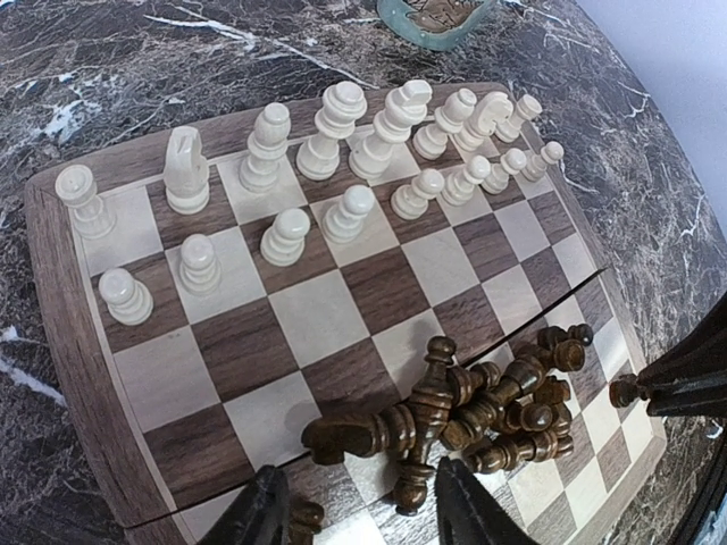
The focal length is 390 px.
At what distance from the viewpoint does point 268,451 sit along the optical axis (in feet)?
0.41

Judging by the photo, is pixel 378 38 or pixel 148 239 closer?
pixel 148 239

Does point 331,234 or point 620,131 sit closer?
point 331,234

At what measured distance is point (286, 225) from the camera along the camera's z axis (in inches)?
4.88

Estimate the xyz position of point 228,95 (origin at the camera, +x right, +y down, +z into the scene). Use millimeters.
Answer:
(-68, -98, 192)

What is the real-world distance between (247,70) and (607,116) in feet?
1.22

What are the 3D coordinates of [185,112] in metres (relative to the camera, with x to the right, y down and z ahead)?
(-0.088, -0.085, 0.180)

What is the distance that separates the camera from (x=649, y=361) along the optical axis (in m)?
0.25

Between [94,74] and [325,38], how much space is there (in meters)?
0.15

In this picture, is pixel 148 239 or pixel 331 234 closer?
pixel 148 239

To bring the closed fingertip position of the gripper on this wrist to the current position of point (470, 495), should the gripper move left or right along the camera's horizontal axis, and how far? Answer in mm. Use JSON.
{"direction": "right", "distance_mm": 22}

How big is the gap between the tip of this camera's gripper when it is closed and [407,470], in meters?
0.04

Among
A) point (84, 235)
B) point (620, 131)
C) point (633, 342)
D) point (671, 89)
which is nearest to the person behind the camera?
point (84, 235)

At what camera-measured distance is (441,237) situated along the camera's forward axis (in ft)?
0.58

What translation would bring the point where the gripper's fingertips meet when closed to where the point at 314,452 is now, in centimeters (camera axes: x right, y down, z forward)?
(-1.5, 0.5, 2.7)

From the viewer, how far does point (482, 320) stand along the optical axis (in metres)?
0.17

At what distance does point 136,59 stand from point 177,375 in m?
0.18

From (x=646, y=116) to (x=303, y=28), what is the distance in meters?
0.47

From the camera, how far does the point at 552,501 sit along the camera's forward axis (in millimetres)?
154

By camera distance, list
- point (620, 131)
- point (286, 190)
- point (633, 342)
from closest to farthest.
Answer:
1. point (286, 190)
2. point (633, 342)
3. point (620, 131)

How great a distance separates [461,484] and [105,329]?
0.12 m

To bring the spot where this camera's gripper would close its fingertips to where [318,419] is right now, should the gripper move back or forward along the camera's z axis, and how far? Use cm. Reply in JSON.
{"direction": "forward", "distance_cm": 3.4}

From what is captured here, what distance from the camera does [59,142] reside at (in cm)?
15.2

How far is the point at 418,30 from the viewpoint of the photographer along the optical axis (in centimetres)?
24.3

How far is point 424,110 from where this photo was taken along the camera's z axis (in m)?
0.13

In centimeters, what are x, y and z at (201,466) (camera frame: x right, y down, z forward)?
(-5.2, 6.5, 11.5)

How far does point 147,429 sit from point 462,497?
10.3 cm
